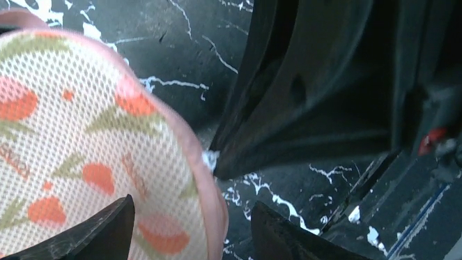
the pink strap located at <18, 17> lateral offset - left: 11.3 cm
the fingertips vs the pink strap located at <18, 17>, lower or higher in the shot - lower
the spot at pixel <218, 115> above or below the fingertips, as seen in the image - above
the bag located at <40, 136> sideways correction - left: 7.8 cm
